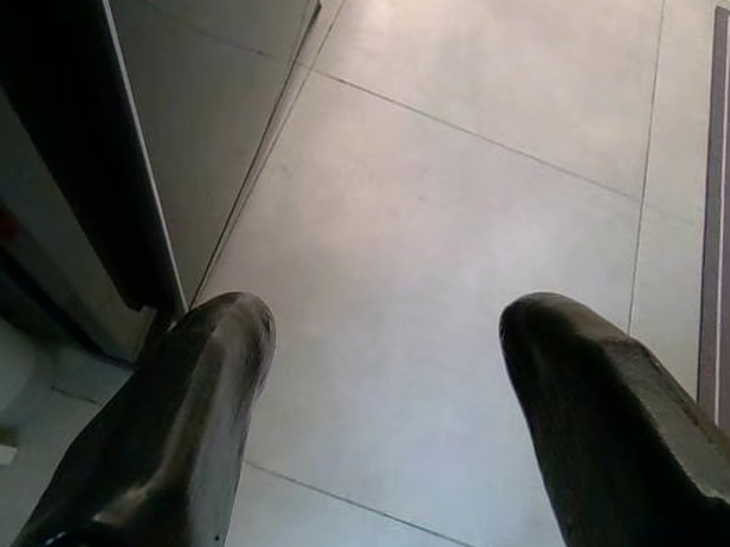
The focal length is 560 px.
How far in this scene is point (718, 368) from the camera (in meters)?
0.909

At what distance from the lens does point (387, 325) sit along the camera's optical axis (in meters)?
0.811

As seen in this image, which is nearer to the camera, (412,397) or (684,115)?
(412,397)

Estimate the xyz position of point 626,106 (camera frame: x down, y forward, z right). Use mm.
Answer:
(-314, 1059, 490)

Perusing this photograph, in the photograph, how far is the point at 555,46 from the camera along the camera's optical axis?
1.071m

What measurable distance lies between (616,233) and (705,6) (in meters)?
0.640

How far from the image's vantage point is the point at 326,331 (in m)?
0.787

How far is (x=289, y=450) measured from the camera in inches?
28.14

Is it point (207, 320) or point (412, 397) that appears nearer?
point (207, 320)

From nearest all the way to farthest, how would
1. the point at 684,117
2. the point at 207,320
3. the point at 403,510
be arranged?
1. the point at 207,320
2. the point at 403,510
3. the point at 684,117

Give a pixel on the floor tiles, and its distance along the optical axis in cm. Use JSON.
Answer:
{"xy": [451, 239], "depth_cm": 88.5}

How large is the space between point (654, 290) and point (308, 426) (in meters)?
0.608

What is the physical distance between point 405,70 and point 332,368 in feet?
1.774

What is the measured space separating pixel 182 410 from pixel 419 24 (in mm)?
1069

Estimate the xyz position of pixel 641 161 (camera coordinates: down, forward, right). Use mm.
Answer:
(-202, 1022, 499)

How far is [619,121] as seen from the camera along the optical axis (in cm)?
104.2

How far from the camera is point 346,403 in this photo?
29.66 inches

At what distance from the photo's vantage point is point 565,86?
1041mm
